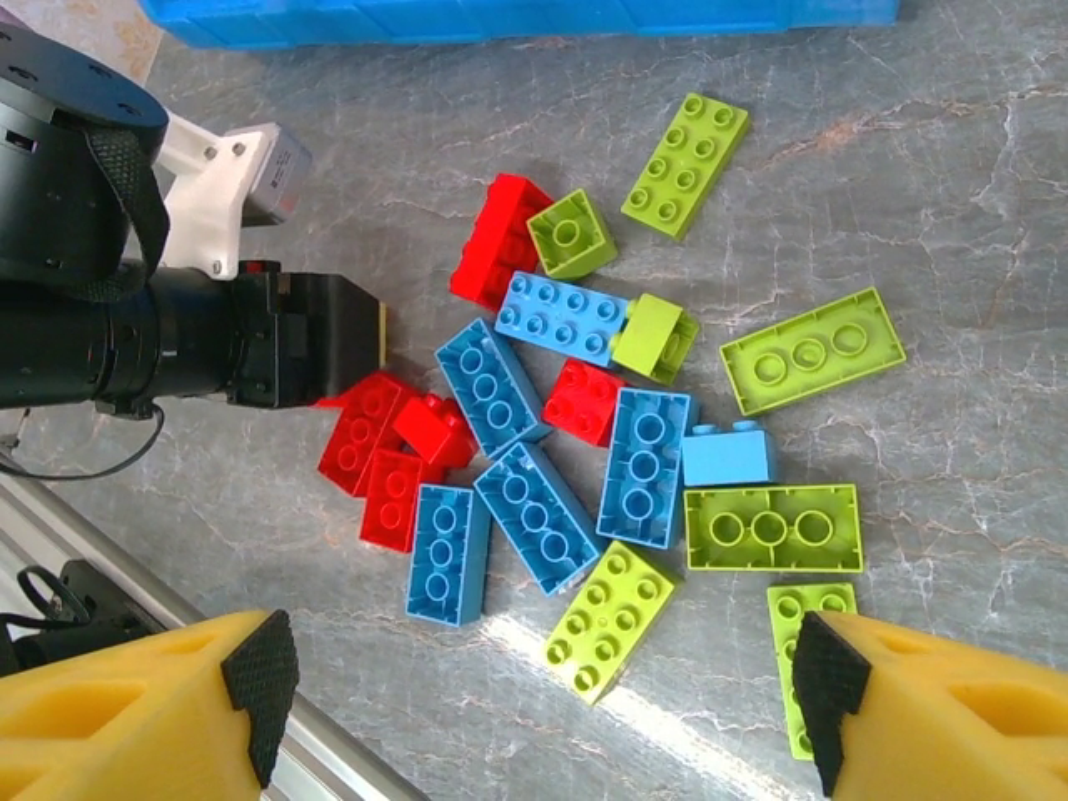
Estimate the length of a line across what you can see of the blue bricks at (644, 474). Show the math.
Physical size ≈ 6.5 cm
Opposite edges: (636, 542), (654, 392)
Size in pixels = √((654 - 636)² + (542 - 392)²) = 151 px
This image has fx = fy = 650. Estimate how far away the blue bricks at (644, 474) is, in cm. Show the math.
Depth = focal length · physical size / size in pixels = 650 · 6.5 / 151 = 28.0 cm
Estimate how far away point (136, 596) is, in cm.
43.7
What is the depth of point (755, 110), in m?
0.298
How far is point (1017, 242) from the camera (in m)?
0.244
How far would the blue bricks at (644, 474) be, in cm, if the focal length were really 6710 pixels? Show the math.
Depth = focal length · physical size / size in pixels = 6710 · 6.5 / 151 = 288.8 cm
